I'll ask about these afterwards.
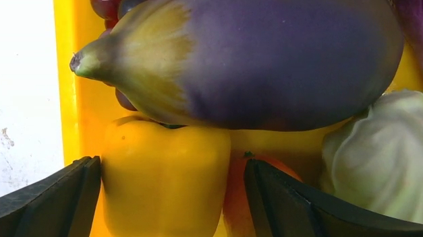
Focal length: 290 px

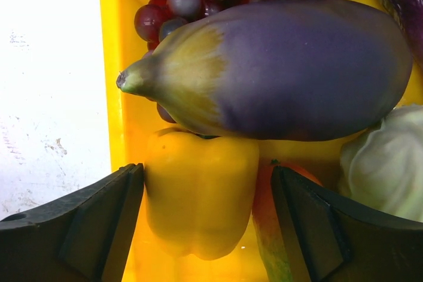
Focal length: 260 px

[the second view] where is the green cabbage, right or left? right
